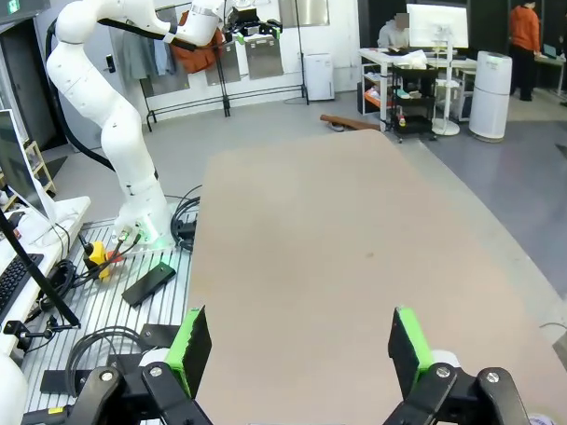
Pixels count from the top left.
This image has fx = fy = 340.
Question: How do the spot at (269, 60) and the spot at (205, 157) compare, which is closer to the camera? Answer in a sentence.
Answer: Comparing how far the spot at (269, 60) and the spot at (205, 157) are from the camera, the nearer is the spot at (205, 157).

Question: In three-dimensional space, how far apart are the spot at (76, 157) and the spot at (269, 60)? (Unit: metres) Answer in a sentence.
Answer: From the spot at (76, 157) to the spot at (269, 60) it is 2.75 meters.

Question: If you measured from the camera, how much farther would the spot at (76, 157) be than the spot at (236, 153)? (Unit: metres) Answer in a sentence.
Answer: The difference in camera distance, the spot at (76, 157) minus the spot at (236, 153), is 2.69 meters.

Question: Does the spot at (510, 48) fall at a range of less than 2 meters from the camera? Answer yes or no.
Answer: no

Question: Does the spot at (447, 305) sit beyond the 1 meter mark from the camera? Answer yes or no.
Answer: no

